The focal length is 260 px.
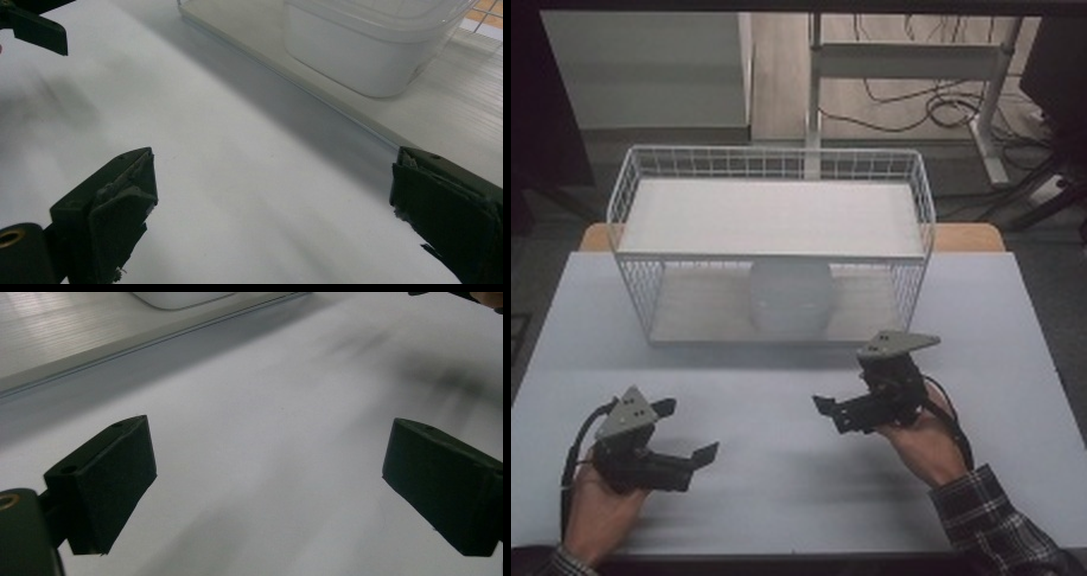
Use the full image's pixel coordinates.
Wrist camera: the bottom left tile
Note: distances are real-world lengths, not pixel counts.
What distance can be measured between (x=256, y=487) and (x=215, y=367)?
0.392 ft

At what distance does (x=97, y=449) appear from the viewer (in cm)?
7.0

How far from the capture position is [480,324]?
0.38 metres

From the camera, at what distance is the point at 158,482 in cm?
15.1

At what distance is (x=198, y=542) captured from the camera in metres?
0.13

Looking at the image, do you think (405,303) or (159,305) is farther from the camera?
(405,303)

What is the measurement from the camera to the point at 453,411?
0.785 ft

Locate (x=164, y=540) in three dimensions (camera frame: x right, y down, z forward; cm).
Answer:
(-4.5, 5.4, 13.2)

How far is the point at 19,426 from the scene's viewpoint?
0.16 metres

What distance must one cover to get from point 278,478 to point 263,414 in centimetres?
5.5

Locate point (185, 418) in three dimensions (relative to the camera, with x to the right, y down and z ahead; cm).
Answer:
(-4.7, -1.1, 18.4)

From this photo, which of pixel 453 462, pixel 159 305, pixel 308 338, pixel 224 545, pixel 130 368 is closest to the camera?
pixel 453 462

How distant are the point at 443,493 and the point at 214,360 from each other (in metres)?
0.20

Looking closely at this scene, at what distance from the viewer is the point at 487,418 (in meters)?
0.24

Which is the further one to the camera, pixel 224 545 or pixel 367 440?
pixel 367 440

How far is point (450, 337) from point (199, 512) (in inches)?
15.45

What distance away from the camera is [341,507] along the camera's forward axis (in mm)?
158
